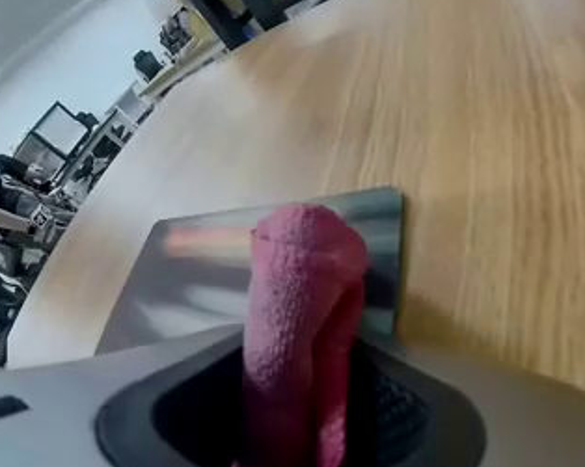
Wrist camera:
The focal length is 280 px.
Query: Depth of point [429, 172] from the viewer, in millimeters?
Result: roughly 127 mm
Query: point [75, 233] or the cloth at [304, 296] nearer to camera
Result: the cloth at [304, 296]
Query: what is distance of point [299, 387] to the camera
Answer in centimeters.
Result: roughly 8.0 cm
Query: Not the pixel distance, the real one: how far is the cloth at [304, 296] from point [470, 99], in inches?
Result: roughly 5.6 in
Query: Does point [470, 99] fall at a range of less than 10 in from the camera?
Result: yes
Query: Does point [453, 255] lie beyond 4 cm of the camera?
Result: yes
